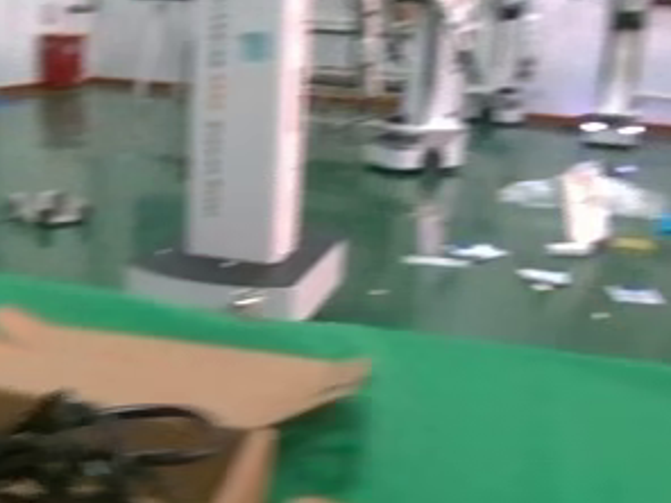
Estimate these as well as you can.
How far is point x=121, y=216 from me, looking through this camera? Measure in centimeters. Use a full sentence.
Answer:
The distance between the lens and point x=121, y=216 is 427.5 centimeters.
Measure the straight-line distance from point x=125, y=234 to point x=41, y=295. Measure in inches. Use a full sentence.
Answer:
The Euclidean distance from point x=125, y=234 to point x=41, y=295 measures 128.6 inches.
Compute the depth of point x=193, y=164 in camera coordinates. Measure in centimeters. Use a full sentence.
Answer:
The estimated depth of point x=193, y=164 from the camera is 263.2 centimeters.
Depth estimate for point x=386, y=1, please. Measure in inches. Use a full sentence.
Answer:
The camera is separated from point x=386, y=1 by 201.3 inches.
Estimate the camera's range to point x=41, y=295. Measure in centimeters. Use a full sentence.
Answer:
The camera is separated from point x=41, y=295 by 79.7 centimeters.
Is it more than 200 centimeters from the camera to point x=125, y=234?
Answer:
Yes
